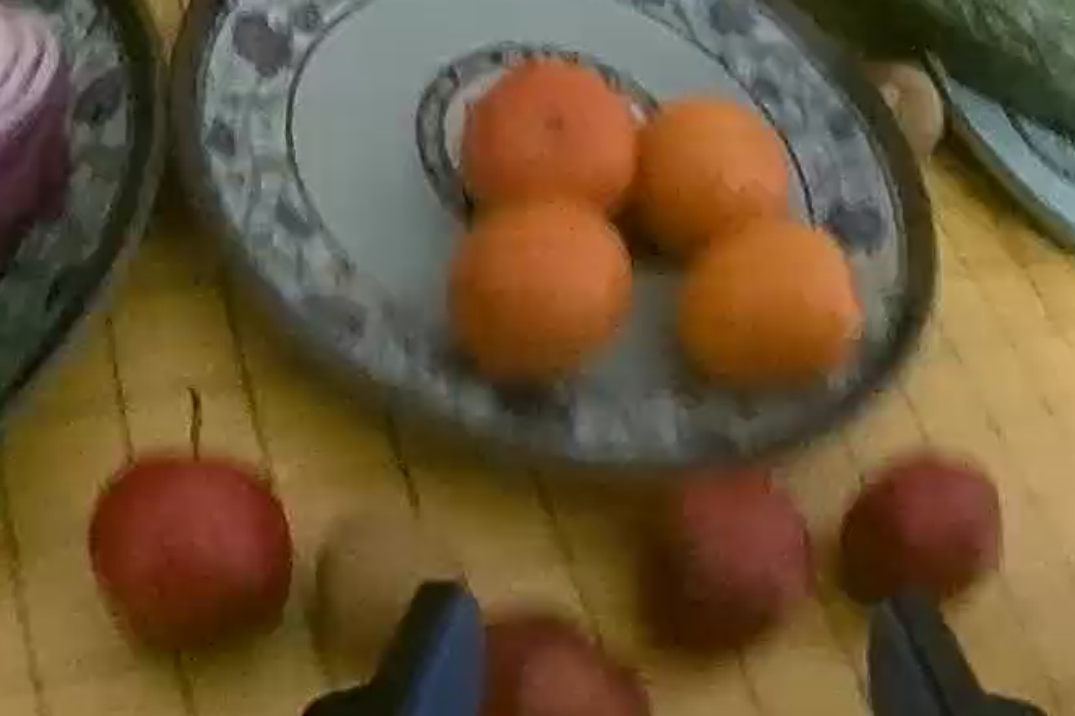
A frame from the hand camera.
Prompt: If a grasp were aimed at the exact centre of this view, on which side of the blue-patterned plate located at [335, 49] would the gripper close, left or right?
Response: right

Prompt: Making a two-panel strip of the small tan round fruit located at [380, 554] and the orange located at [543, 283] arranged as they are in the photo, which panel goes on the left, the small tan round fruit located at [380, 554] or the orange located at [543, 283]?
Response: the small tan round fruit

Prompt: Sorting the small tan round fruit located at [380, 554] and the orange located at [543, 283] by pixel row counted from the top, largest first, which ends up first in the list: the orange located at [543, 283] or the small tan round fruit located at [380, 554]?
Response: the small tan round fruit

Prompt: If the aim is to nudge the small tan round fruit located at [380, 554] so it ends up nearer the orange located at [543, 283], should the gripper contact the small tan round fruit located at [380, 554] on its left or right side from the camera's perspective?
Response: left

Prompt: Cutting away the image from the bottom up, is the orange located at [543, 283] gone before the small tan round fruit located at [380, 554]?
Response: no

